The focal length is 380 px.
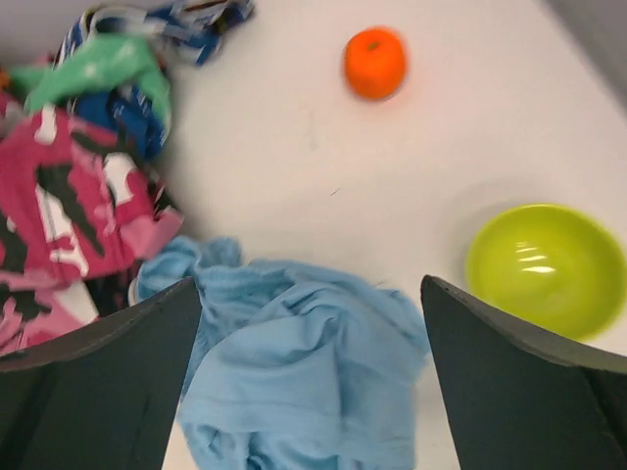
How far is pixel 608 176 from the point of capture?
34.1 centimetres

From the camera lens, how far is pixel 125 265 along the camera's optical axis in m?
0.369

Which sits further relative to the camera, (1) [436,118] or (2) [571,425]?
(1) [436,118]

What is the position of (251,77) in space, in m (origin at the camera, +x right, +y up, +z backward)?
(-0.086, 0.220, -0.514)

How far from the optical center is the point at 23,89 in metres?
0.493

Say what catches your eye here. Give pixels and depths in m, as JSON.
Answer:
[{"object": "lime-green bowl", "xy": [544, 266], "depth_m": 0.321}]

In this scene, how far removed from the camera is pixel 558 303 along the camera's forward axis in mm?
310

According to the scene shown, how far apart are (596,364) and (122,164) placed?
40.6 cm

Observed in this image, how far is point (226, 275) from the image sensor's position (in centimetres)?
36.7

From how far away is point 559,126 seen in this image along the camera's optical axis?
1.207 ft

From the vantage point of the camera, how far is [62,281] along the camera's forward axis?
14.17 inches

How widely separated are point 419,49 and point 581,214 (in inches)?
10.57

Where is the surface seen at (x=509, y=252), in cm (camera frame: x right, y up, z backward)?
(17.0, -1.0, -33.0)

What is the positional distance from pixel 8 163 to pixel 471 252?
433 mm

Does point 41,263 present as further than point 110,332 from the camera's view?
Yes

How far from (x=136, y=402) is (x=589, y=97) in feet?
1.482

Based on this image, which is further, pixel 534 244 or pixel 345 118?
pixel 345 118

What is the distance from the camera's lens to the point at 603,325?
0.883ft
